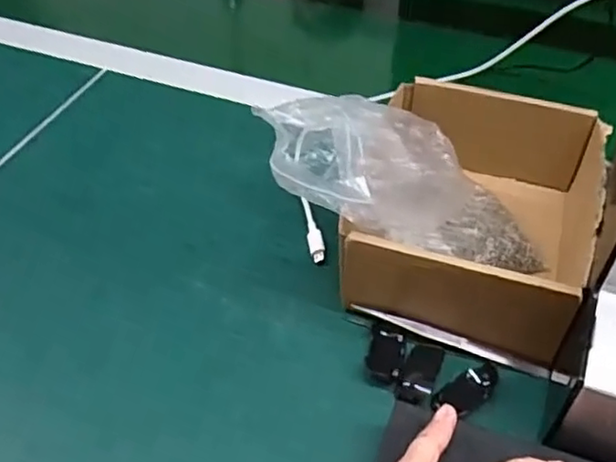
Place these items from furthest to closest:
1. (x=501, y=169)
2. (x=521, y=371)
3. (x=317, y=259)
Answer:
1. (x=501, y=169)
2. (x=317, y=259)
3. (x=521, y=371)

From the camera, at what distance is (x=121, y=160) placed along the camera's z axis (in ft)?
1.756

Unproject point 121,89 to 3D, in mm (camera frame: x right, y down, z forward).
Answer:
(-171, -130, 601)

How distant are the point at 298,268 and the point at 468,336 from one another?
0.119 meters

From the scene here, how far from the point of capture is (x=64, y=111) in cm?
58.1

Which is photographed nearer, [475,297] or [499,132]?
[475,297]

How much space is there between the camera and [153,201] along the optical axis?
493 millimetres

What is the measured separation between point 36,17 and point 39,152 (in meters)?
0.615

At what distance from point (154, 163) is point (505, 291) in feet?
0.970

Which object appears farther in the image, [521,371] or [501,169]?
[501,169]

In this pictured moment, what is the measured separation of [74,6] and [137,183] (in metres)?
0.662

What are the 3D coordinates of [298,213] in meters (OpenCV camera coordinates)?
(-0.007, -0.013, 0.474)

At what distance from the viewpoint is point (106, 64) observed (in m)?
0.615

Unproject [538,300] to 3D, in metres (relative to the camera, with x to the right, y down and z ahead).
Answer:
(0.133, 0.040, 0.377)

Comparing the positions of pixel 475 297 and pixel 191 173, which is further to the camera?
pixel 191 173

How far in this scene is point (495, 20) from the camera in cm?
82.7

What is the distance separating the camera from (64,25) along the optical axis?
3.431 ft

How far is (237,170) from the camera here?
20.31 inches

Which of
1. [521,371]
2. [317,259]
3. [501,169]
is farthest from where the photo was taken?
[501,169]

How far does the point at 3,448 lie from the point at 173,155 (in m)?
0.258

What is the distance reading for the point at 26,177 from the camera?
0.514 meters

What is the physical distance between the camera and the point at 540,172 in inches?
19.22

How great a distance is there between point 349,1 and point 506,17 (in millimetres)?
286
